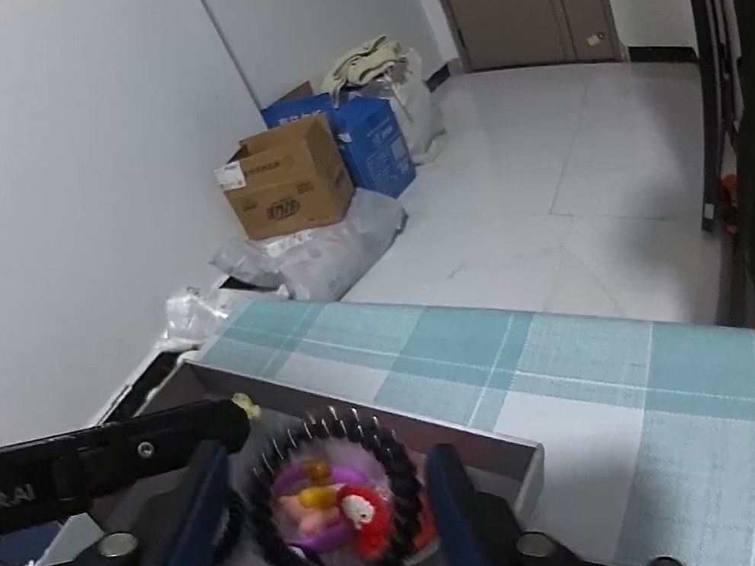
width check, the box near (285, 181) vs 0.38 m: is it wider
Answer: No.
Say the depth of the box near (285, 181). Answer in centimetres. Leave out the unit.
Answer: 103.2
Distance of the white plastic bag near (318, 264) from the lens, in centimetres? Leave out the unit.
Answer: 101.6
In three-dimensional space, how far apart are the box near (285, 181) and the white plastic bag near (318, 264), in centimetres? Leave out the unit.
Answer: 21.1
